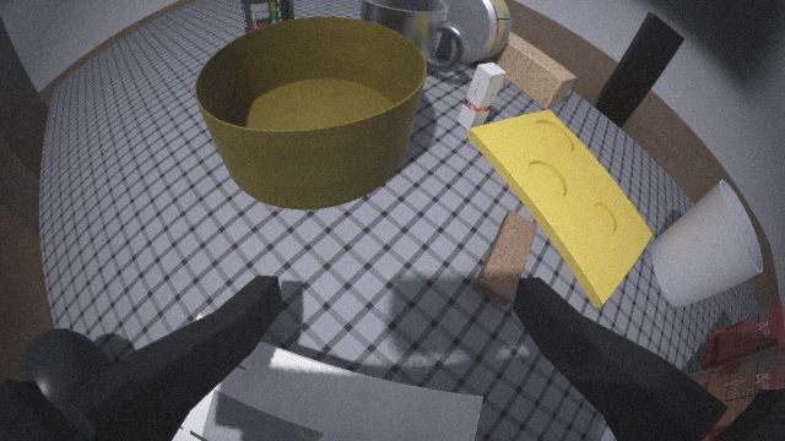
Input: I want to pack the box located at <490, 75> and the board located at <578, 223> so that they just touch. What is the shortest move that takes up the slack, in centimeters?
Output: 0.3 cm.
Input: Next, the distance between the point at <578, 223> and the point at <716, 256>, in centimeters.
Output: 11.3 cm.
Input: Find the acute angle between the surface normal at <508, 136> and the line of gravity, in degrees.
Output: 0°.
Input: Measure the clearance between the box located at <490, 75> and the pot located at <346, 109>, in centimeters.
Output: 4.0 cm.
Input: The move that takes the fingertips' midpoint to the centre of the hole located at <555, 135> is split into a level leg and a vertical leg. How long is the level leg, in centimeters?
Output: 18.9 cm.
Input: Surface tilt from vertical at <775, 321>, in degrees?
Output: 1°.
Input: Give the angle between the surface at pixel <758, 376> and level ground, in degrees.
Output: 90°.
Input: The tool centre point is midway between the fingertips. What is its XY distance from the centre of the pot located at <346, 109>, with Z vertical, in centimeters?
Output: 12.5 cm.
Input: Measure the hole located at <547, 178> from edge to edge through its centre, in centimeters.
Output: 3.3 cm.
